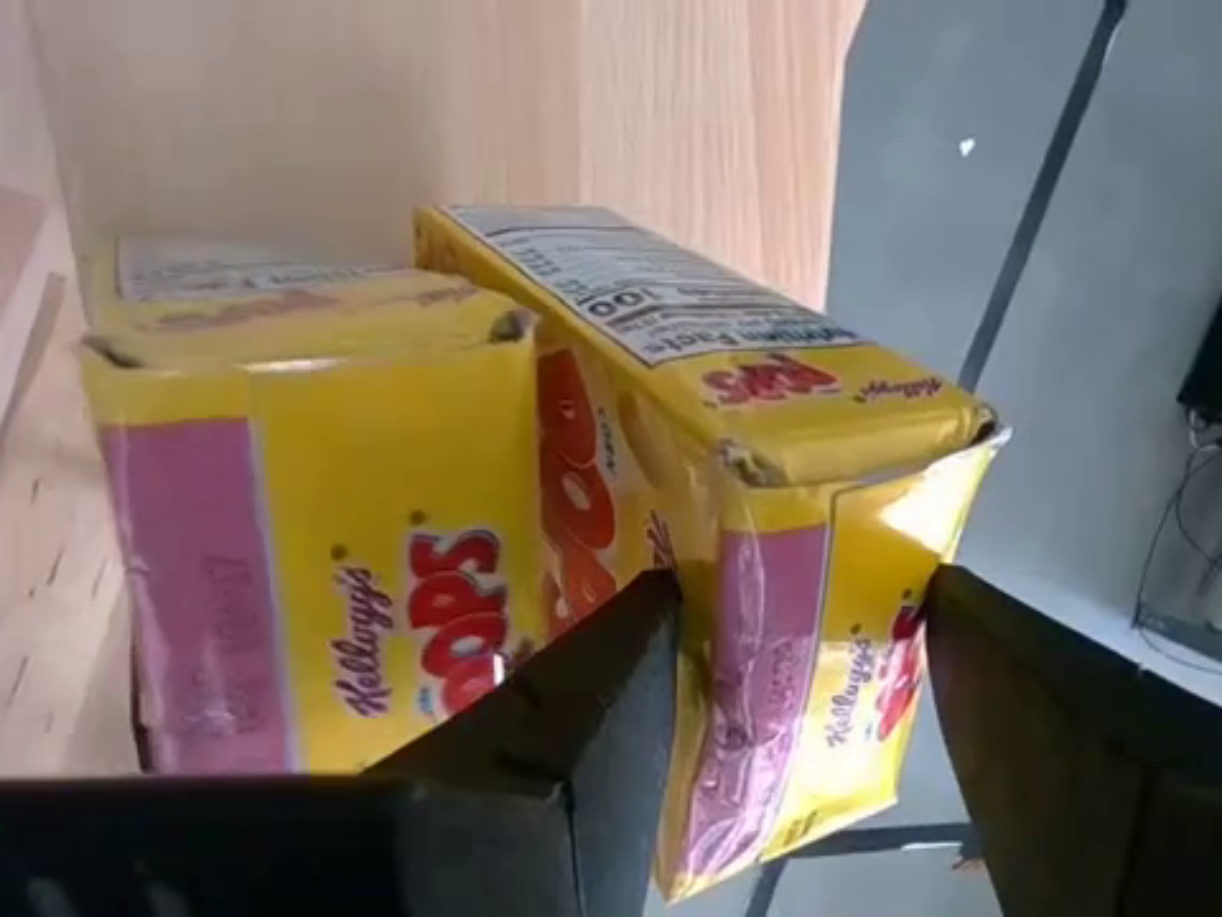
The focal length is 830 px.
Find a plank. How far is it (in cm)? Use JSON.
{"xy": [268, 118], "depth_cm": 17.3}
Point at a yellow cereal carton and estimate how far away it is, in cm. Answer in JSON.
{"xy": [765, 457], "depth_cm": 9.0}
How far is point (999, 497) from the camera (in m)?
2.105
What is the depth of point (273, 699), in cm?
11.1
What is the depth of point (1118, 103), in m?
1.940
